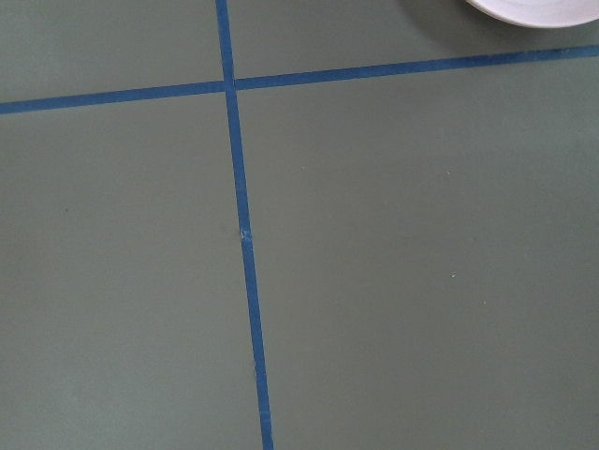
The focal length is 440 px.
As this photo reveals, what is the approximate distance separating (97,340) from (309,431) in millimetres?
213

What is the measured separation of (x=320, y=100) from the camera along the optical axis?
38.9 cm

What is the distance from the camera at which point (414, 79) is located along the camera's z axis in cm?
38.9

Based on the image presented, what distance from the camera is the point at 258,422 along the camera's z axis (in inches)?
15.97

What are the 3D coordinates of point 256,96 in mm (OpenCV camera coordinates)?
(-38, -117, 389)

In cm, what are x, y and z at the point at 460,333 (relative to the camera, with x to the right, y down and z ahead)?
(14.9, 9.8, 40.3)

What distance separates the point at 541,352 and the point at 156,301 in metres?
0.359

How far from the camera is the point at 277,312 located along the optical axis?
1.313ft

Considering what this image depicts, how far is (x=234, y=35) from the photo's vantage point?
385mm

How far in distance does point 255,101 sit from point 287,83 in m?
0.033

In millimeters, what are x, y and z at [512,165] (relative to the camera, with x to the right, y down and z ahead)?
(192, -56, 394)

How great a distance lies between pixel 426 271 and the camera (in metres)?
0.399

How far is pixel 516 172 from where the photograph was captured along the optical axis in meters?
0.395

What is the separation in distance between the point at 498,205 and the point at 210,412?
0.327 metres

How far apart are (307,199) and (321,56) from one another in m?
0.127

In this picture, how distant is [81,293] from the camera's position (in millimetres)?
398

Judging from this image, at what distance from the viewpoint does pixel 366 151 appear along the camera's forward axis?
392 mm

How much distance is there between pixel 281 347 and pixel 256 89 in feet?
0.770
